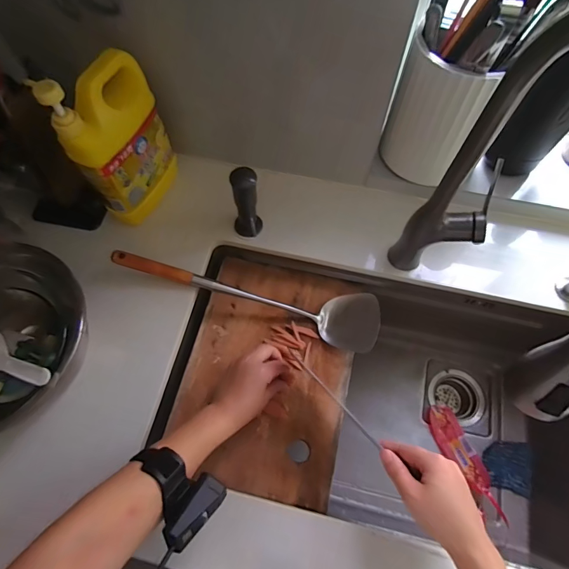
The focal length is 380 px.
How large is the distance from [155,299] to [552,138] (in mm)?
653

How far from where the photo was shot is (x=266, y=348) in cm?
54.0

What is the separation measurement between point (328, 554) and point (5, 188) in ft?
1.989

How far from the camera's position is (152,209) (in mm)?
634

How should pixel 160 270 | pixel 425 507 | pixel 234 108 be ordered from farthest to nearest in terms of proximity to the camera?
pixel 234 108 > pixel 160 270 > pixel 425 507

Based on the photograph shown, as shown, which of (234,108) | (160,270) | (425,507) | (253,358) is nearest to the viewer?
(425,507)

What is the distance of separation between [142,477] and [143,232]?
1.271 feet

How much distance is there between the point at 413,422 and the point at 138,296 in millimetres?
541

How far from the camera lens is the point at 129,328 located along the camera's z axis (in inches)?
23.67

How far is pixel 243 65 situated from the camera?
608 mm

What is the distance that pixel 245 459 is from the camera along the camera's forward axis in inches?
20.86

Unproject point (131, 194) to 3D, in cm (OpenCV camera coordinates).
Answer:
(-23.2, -13.6, 57.1)

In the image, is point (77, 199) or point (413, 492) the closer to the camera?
point (413, 492)

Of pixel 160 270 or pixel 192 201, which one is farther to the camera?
pixel 192 201

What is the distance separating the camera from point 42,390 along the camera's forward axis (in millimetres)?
433

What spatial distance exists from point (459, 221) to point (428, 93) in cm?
17.2

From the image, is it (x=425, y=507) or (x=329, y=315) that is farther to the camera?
(x=329, y=315)

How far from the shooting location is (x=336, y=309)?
0.593m

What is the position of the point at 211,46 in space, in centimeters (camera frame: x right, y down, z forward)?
(-11.1, -36.1, 57.1)

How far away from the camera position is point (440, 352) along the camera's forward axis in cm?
74.8

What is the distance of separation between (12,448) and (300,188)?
1.847 feet

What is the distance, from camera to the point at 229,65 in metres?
0.599

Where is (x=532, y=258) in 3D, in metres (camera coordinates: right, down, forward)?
(0.503, -0.053, 0.765)
